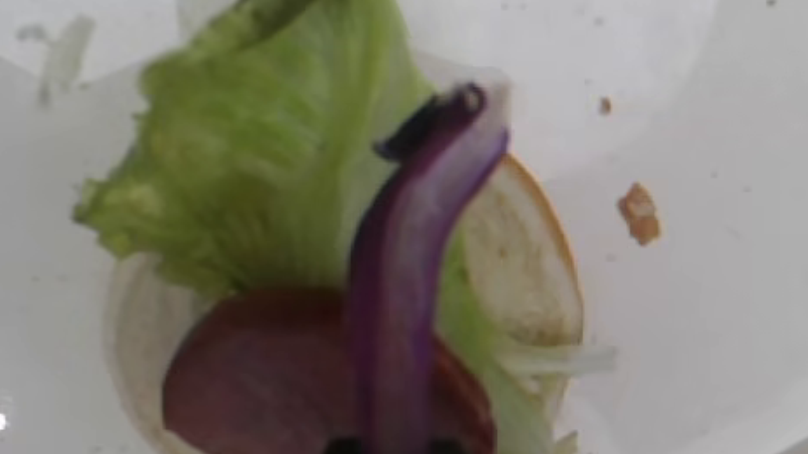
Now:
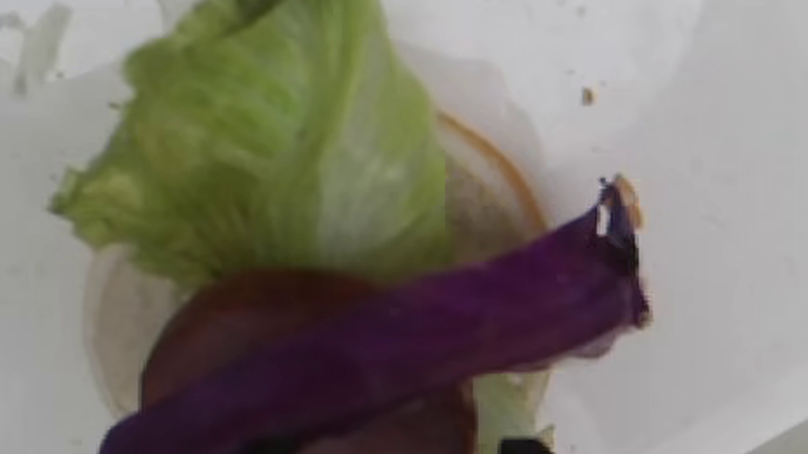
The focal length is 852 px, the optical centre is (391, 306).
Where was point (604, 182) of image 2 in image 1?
[622, 192]
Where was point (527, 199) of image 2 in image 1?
[545, 209]
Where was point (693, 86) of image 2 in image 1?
[711, 96]
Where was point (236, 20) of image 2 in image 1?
[252, 34]
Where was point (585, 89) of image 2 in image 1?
[603, 99]
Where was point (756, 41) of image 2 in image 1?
[774, 50]
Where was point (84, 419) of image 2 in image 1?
[103, 426]
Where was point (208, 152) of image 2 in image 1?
[229, 163]
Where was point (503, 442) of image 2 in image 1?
on the gripper
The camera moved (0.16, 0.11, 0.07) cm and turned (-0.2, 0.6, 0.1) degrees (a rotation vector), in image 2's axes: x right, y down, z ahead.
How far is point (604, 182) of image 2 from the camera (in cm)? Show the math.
Same point in image 1: (622, 192)
Lens distortion: small
Corrected for the turn = (622, 192) rotated by (0.2, -0.6, -0.1) degrees = (612, 189)
Disparity in x = 612 - 604 = 8 px, too small to triangulate
Depth ~ 17.5 cm
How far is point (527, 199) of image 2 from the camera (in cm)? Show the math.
Same point in image 1: (545, 209)
Lens distortion: small
Corrected for the turn = (545, 209) rotated by (0.2, -0.6, -0.1) degrees = (536, 206)
Disparity in x = 536 - 527 = 9 px, too small to triangulate
Depth ~ 16.4 cm
